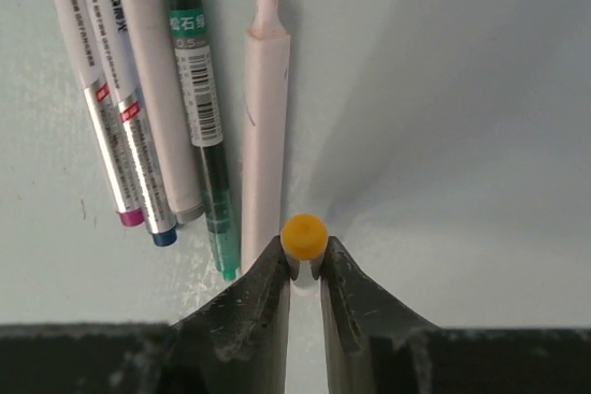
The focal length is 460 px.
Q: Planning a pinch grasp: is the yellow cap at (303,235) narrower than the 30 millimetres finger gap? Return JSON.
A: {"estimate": true}
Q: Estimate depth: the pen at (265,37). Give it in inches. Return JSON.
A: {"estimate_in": 4.8}
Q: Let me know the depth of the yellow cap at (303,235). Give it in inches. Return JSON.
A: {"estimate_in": 4.9}
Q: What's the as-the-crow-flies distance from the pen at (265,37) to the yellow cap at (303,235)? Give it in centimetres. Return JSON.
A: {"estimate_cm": 5.4}
